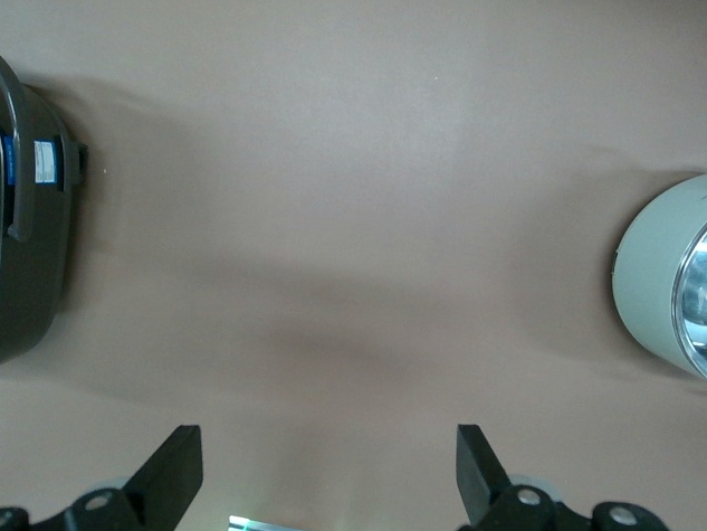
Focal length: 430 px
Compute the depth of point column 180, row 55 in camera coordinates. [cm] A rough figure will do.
52 cm
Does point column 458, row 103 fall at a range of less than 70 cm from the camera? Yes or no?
yes
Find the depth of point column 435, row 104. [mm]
525 mm
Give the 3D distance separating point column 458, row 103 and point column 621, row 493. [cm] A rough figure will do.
61 cm
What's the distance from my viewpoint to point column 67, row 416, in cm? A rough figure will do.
63 cm
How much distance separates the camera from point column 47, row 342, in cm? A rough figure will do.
60 cm
